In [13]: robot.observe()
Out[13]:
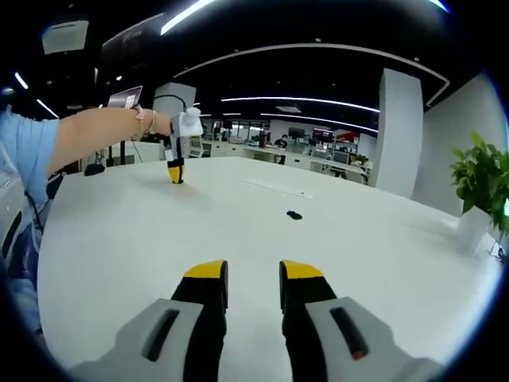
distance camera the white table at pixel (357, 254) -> 20.5 cm or so.
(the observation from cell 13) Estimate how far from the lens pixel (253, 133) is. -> It's 442.8 cm away.
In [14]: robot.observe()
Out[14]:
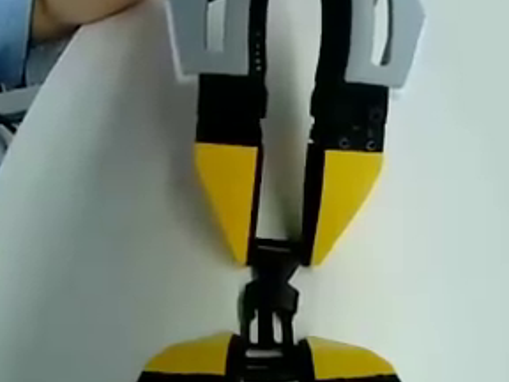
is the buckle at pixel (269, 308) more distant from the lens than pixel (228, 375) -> Yes.
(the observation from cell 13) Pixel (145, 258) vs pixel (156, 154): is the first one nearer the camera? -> Yes.
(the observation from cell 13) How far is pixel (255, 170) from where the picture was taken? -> Pixel (255, 170) sits about 75.3 cm away.
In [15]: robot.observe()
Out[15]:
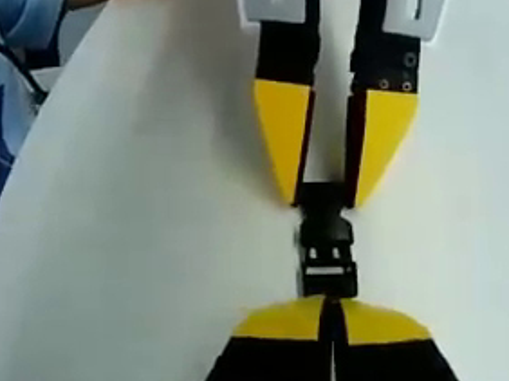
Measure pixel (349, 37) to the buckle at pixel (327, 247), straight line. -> Close to 16.3 cm.
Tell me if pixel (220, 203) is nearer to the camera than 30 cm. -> Yes.
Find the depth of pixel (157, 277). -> Its depth is about 15.3 cm.
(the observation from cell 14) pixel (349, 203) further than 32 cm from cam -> No.
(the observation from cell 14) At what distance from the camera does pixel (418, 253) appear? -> Around 14.7 cm.
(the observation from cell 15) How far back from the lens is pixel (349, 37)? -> Pixel (349, 37) sits about 24.2 cm away.
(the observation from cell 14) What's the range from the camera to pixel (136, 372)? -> 12.3 cm, roughly.
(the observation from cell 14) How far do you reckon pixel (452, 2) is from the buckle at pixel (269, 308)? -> 31.2 cm or so.
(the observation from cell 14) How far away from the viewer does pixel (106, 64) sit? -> About 22.4 cm.
